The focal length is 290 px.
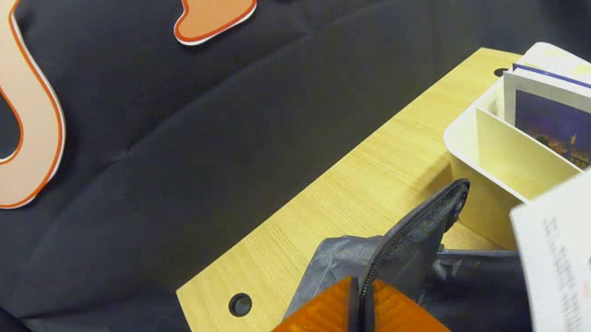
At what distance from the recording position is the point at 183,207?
18.66 inches

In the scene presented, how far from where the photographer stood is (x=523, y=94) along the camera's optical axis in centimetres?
26.6

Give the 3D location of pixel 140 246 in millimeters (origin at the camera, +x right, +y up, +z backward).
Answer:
(-293, -165, -459)

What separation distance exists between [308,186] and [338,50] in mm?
329

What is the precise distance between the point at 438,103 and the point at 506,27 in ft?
1.76

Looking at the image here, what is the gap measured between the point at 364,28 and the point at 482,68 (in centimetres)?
47.9

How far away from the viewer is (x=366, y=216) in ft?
1.70

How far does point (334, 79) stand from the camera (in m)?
0.50

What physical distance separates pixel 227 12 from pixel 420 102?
1.787 feet

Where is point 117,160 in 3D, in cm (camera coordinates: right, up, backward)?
(-25.9, 0.8, -35.7)

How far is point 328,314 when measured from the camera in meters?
0.10

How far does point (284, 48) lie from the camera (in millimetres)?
412

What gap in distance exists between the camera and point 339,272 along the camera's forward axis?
421 mm

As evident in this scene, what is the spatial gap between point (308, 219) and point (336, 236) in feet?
0.26

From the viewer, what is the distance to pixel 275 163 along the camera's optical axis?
21.18 inches

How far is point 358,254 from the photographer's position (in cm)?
42.8

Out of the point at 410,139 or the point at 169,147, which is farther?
the point at 410,139

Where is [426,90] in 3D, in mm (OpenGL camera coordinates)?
(342, 232, -682)

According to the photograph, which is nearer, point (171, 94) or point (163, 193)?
point (171, 94)

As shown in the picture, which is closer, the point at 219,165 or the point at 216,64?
the point at 216,64

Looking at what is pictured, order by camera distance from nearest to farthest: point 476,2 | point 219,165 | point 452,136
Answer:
point 452,136, point 219,165, point 476,2

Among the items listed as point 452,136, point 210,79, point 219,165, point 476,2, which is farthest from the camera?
point 476,2

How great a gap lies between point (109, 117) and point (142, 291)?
0.43 meters
